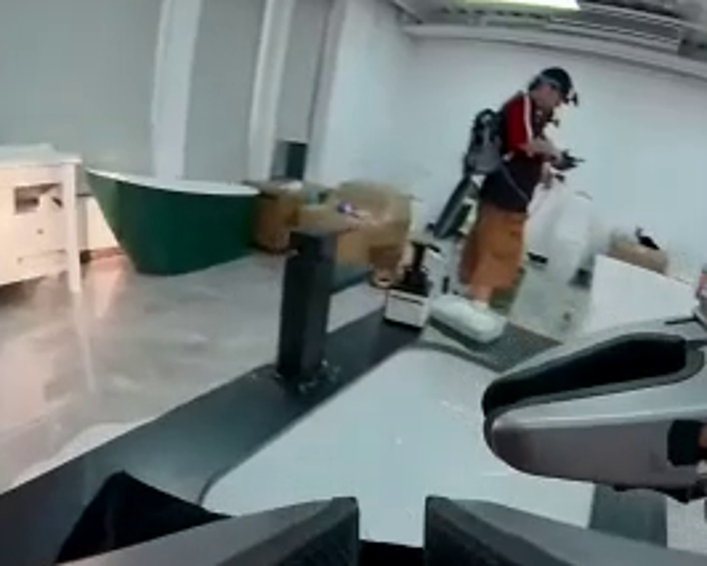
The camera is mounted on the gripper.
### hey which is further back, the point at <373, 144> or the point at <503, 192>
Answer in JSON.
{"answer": "point at <373, 144>"}

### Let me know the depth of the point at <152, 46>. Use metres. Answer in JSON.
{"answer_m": 2.56}

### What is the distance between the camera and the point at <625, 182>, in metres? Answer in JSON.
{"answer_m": 3.61}

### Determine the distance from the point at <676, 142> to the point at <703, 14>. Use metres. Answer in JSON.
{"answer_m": 1.29}

